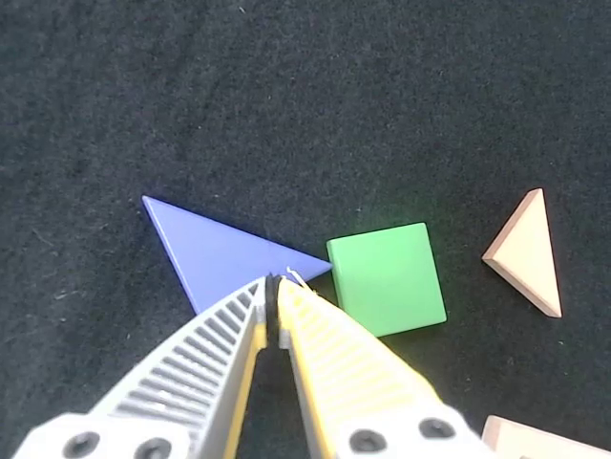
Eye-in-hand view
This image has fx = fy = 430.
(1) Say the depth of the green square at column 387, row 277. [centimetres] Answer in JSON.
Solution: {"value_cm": 14.7}
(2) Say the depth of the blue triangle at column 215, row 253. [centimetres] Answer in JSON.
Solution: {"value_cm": 14.0}
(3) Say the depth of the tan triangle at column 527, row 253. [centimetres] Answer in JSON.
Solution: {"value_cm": 15.9}
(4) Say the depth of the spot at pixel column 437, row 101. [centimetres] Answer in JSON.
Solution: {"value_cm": 16.9}
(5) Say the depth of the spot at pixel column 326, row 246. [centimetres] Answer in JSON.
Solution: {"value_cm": 15.1}
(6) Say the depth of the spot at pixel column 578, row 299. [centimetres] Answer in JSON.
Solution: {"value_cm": 16.9}
